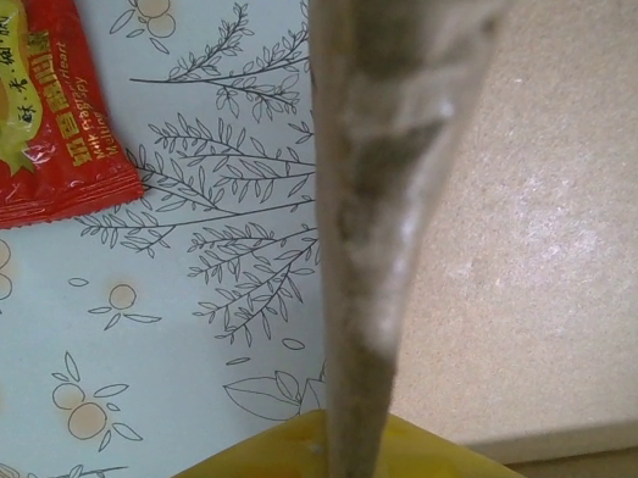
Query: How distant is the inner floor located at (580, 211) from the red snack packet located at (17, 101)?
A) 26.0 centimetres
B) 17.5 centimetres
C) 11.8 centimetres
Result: B) 17.5 centimetres
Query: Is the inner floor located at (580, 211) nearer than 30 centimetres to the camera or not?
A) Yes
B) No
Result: A) Yes
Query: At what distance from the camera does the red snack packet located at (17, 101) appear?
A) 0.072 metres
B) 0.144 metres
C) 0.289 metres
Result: B) 0.144 metres
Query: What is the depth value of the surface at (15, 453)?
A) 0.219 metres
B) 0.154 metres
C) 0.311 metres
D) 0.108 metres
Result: B) 0.154 metres
